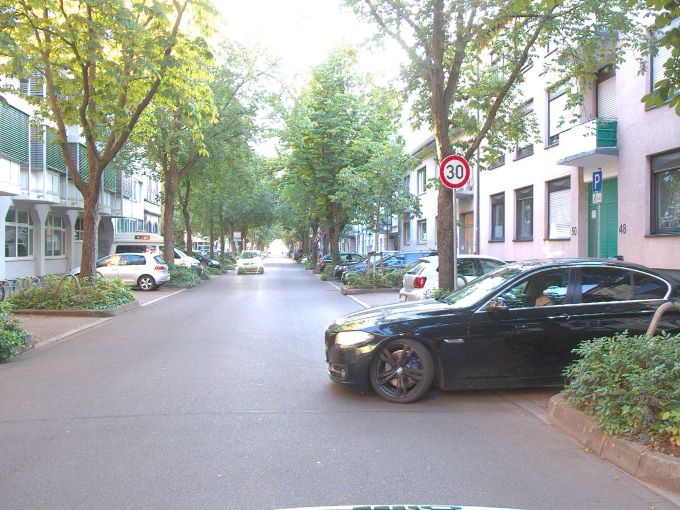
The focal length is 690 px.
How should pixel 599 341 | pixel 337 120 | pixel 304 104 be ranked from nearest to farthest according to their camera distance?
pixel 599 341 < pixel 304 104 < pixel 337 120

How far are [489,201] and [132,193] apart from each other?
82.6 feet

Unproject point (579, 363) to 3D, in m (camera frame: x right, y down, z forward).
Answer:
(2.25, 0.97, 6.36)

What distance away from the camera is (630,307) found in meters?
7.14

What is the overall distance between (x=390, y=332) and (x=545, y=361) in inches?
65.3

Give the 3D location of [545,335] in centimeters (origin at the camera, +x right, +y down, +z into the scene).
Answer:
(216, 81, 711)

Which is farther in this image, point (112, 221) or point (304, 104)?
point (112, 221)

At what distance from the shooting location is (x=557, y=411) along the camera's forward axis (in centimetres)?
620

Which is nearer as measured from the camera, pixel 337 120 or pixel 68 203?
pixel 68 203

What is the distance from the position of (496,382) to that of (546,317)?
0.85 m

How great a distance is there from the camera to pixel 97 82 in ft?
54.8

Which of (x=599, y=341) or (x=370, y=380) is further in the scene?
(x=370, y=380)

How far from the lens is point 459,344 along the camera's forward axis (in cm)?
699

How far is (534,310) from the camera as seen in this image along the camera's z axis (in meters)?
7.25

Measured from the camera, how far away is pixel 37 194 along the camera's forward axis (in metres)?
28.6

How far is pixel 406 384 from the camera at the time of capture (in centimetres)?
720

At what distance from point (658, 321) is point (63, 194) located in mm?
31054

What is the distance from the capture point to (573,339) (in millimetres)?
7249

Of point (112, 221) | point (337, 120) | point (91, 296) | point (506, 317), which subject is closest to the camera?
point (506, 317)

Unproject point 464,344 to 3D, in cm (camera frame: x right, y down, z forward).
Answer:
(128, 88, 703)

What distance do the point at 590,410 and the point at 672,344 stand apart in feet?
2.85

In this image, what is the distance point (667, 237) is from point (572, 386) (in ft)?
36.7

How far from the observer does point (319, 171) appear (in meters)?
39.3
